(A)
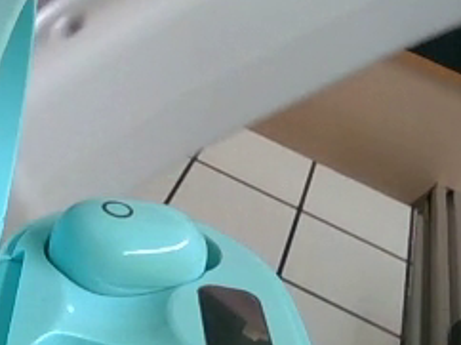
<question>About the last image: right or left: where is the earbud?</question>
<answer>left</answer>
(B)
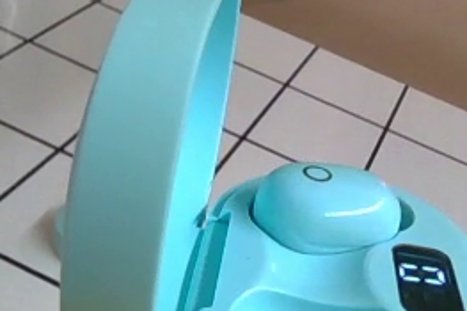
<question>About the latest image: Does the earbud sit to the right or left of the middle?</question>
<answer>right</answer>
